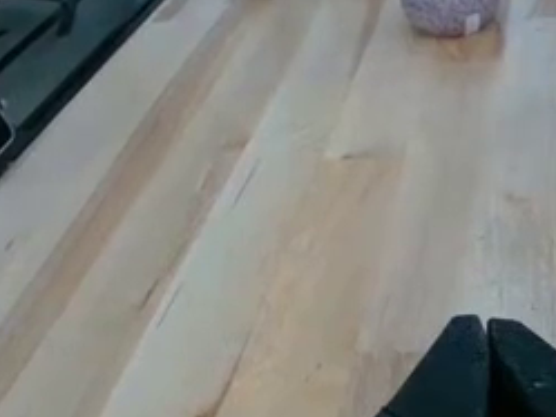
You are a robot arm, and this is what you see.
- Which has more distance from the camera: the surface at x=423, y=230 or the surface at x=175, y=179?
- The surface at x=175, y=179 is the farther one.
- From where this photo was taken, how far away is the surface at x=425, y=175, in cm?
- It's 34.0 cm away.
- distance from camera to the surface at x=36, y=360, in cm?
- Depth: 31.5 cm.
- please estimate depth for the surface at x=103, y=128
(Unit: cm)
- Maybe 46.4 cm.
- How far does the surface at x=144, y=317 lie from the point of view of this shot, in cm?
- About 31.8 cm.
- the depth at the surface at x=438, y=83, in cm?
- 40.4 cm.
